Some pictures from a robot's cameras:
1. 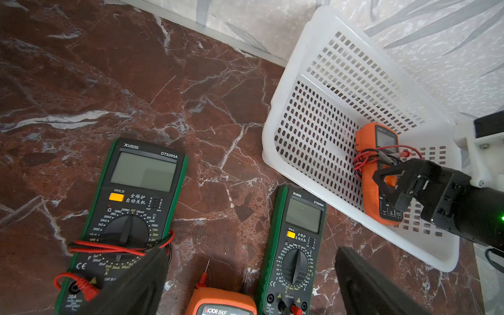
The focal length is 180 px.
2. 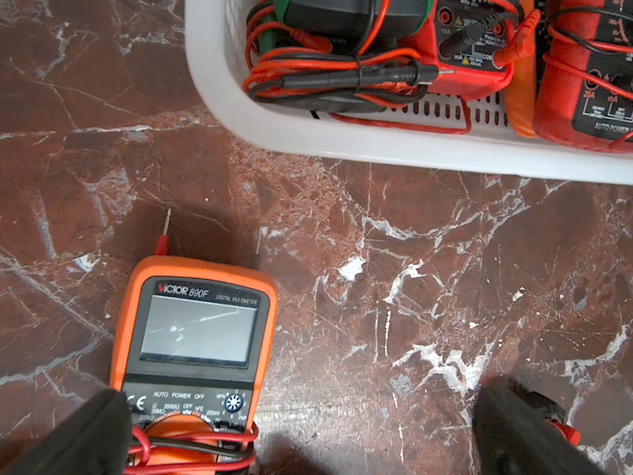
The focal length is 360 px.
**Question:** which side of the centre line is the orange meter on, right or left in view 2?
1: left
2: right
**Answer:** 1

